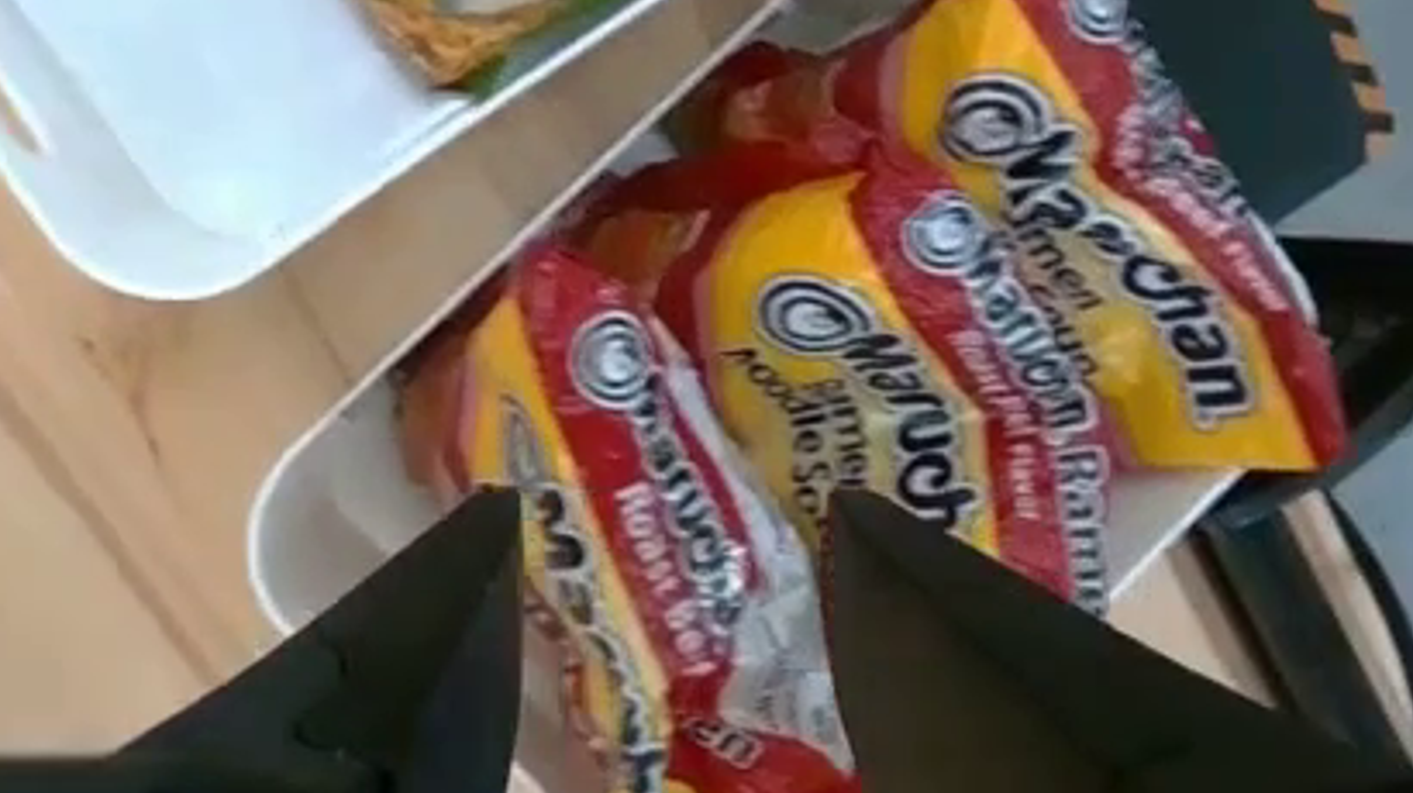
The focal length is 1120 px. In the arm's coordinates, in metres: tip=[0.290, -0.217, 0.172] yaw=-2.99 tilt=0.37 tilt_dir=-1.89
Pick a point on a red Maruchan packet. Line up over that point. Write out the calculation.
Red Maruchan packet: at (553, 394)
Going straight down, the gripper lands at: (557, 450)
Offset right in the picture ≈ -0.001 m
Offset up in the picture ≈ 0.009 m
Picture right, in the arm's axes = (cos(yaw), sin(yaw)) = (cos(-2.99), sin(-2.99)) = (-0.989, -0.151)
Picture up, in the arm's axes = (-sin(yaw), cos(yaw)) = (0.151, -0.989)
Move = offset right × picture right + offset up × picture up = -0.001 × (-0.989, -0.151) + 0.009 × (0.151, -0.989) = (0.002, -0.009) m
New position = tip + move = (0.290, -0.217) + (0.002, -0.009) = (0.292, -0.226) m
Length of the move = √(0.002² + (-0.009)²) = 0.009 m
Lined up before moving (within 0.02 m)? 0.009 < 0.02, so yes
